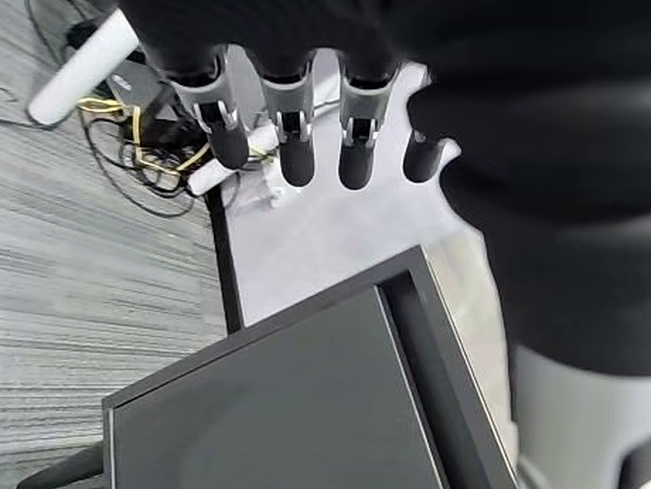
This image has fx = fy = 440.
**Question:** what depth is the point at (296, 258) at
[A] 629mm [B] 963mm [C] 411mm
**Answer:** [B]

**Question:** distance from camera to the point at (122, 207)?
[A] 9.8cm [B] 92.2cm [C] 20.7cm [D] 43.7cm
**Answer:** [B]

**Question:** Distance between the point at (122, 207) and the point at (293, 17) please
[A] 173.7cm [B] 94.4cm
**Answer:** [B]

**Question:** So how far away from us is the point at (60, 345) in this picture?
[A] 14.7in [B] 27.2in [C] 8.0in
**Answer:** [B]

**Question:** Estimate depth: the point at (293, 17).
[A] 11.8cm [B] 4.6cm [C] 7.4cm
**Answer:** [C]

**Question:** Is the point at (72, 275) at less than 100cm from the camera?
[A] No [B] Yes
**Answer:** [B]

